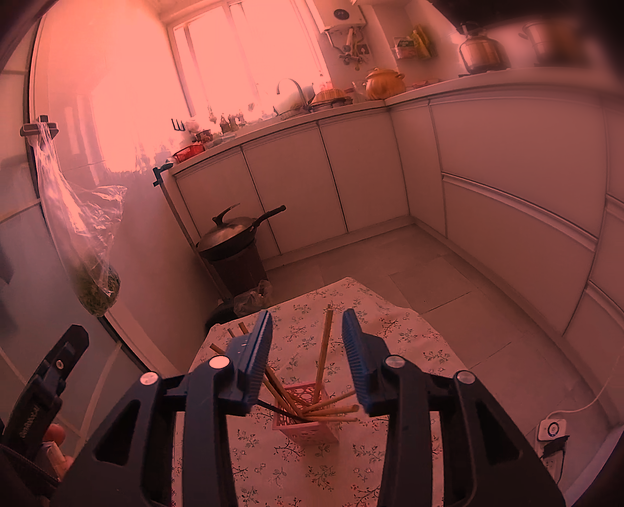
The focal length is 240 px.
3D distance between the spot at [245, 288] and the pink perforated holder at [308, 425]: 929 mm
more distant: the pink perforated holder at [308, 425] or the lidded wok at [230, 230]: the lidded wok
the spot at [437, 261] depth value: 1023 mm
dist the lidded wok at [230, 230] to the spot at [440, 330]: 920 mm
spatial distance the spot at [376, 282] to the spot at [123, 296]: 988 mm
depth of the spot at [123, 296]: 554 mm
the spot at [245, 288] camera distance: 1132 mm
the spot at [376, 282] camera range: 1047 mm
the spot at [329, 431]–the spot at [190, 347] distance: 758 mm
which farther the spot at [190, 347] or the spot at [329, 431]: the spot at [190, 347]
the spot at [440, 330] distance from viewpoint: 705 mm
